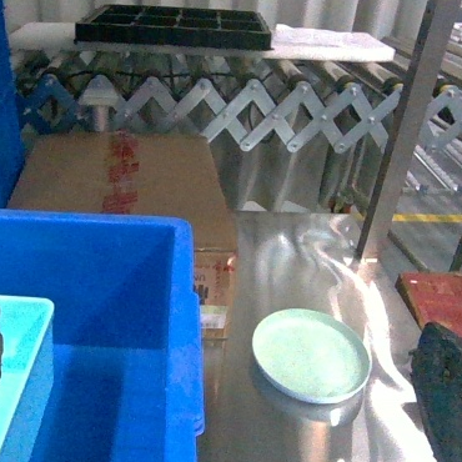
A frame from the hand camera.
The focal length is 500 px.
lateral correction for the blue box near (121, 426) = left
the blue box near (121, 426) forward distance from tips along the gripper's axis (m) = 0.25
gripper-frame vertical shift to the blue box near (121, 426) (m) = 0.36 down
